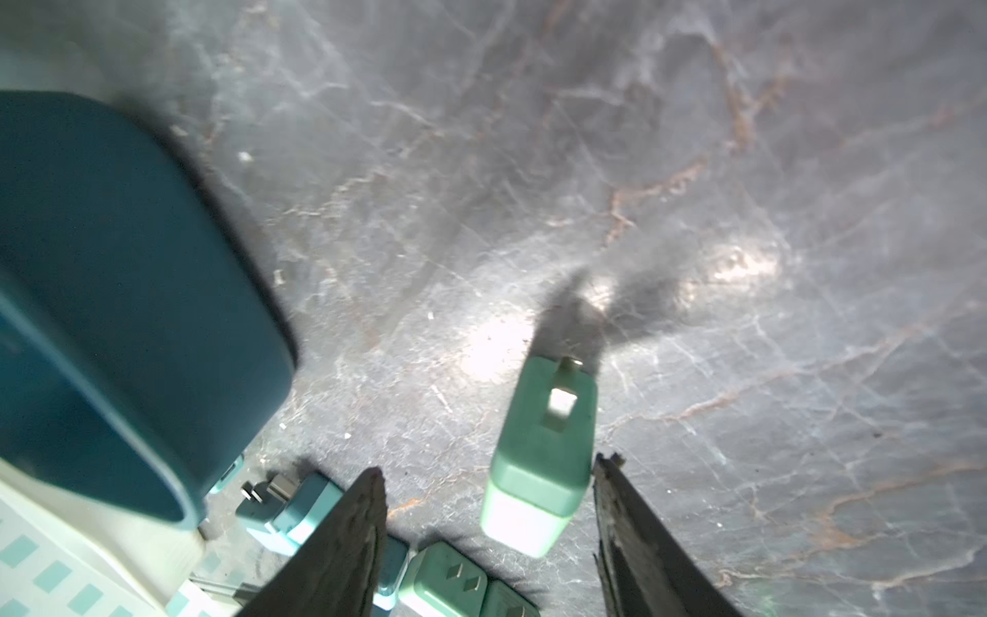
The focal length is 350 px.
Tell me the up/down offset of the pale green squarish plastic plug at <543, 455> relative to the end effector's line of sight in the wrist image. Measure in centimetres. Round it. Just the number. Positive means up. 1
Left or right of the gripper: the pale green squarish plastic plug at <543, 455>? right
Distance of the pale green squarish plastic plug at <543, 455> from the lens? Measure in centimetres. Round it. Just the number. 10
